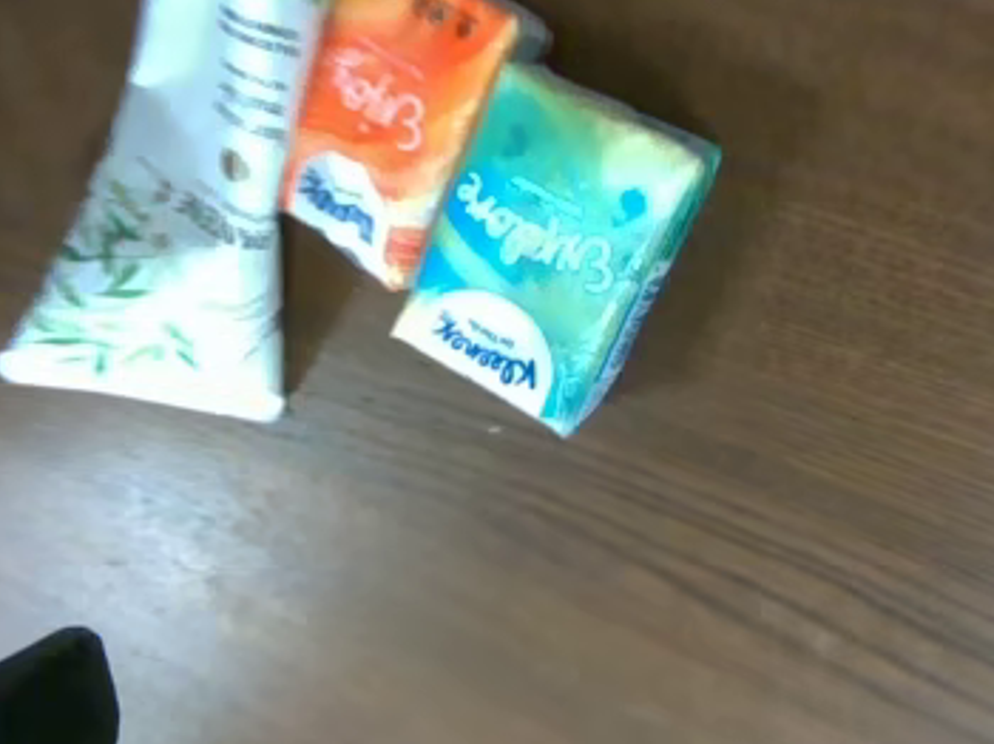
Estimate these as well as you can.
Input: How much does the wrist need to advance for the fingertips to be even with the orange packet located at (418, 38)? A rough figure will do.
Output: Roughly 154 mm.
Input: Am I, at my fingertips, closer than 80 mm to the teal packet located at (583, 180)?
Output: Nope.
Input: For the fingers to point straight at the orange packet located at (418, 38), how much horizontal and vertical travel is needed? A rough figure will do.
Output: Left: 37 mm / up: 47 mm.
